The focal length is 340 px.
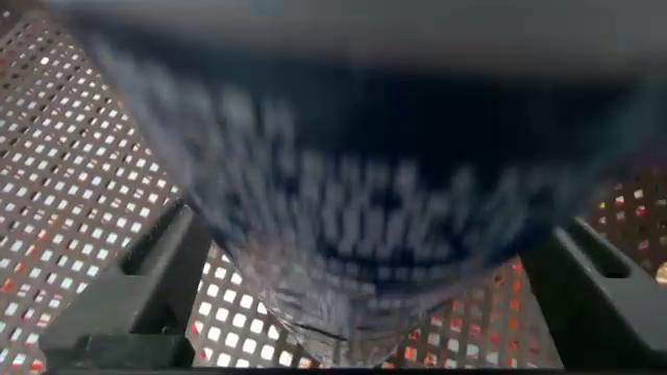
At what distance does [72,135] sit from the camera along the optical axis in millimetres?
260

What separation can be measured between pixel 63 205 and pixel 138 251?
0.209 m

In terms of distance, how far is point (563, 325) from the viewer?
0.088 metres

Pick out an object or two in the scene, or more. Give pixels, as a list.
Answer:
- chip can [354,208]

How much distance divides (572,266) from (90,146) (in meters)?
0.301

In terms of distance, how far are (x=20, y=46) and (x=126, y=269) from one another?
32.4 cm

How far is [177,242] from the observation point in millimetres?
90

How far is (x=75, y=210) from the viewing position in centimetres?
23.8

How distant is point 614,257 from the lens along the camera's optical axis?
84mm

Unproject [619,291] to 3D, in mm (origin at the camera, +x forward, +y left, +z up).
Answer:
(76, -63, -22)

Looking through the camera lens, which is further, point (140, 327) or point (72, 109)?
point (72, 109)

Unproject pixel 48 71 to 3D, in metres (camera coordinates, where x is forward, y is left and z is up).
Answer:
(0.281, 0.235, 0.099)

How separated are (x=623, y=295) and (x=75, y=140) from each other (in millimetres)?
324

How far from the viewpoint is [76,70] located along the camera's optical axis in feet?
0.923

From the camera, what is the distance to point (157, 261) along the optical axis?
85mm

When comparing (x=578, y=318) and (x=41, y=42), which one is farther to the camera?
(x=41, y=42)

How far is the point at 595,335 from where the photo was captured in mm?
77

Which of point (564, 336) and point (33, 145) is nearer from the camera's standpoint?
point (564, 336)
